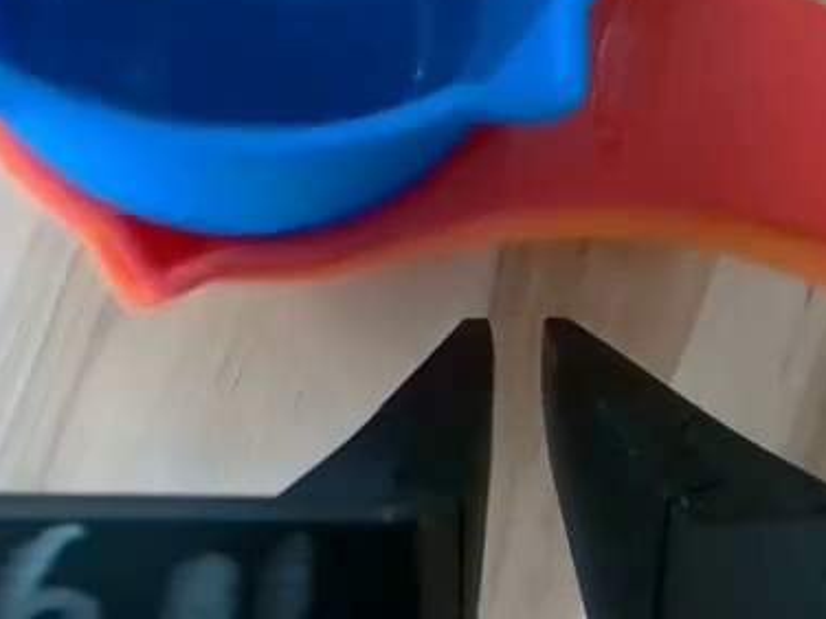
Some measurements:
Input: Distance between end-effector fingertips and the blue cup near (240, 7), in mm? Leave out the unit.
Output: 70
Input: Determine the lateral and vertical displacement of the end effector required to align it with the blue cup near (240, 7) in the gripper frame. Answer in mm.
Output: left: 44, up: 50
